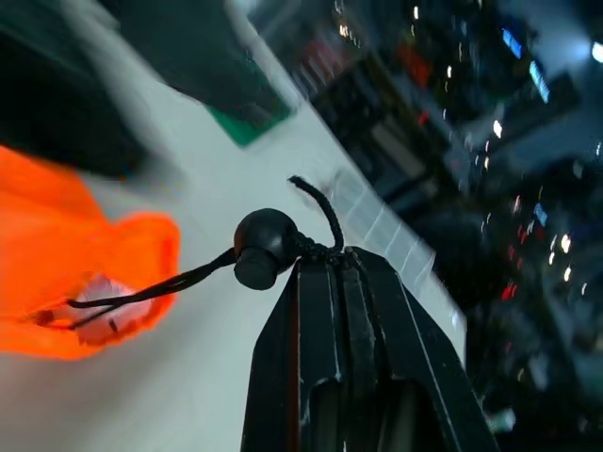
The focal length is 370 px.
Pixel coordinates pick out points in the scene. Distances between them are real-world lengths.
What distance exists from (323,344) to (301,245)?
0.137 feet

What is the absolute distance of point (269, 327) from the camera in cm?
7.0

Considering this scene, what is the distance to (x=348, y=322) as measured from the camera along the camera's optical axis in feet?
0.217

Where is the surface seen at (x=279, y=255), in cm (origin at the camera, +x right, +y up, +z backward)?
(-0.5, -0.9, -10.0)

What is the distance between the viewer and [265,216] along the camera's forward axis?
0.350 feet

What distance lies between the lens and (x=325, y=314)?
0.067 metres

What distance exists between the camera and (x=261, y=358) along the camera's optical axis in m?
0.064

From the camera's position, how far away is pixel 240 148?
1.478ft

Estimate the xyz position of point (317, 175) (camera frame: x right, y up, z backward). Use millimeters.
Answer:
(30, 71, -556)

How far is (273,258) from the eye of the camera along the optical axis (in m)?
0.099

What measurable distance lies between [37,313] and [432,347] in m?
0.193

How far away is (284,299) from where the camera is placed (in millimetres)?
78

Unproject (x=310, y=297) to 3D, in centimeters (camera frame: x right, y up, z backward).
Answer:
(0.3, -1.4, -7.1)

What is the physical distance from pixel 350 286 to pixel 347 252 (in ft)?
0.073

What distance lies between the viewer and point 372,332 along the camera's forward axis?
0.065 metres
